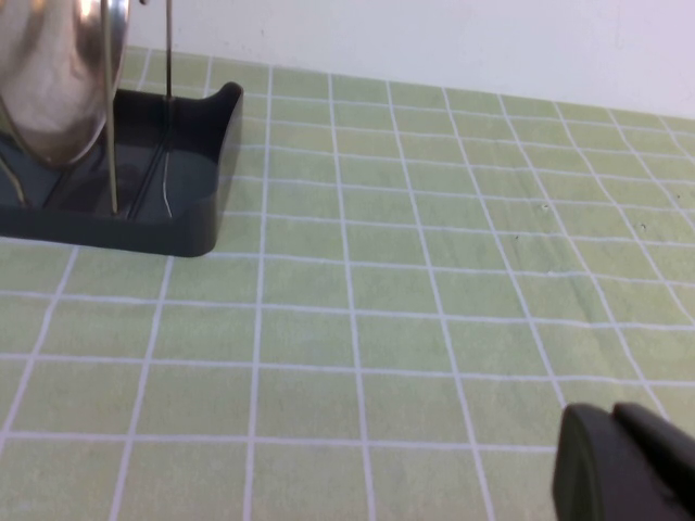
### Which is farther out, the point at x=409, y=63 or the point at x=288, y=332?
The point at x=409, y=63 is the farther one.

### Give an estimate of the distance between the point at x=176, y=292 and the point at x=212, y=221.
1.8 inches

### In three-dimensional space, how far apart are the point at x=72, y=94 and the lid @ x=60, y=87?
It comes to 0.3 inches.

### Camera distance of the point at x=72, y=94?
Around 14.2 inches.

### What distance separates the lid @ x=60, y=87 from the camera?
Approximately 14.0 inches.

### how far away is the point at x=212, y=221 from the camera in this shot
The point at x=212, y=221 sits about 14.4 inches away.

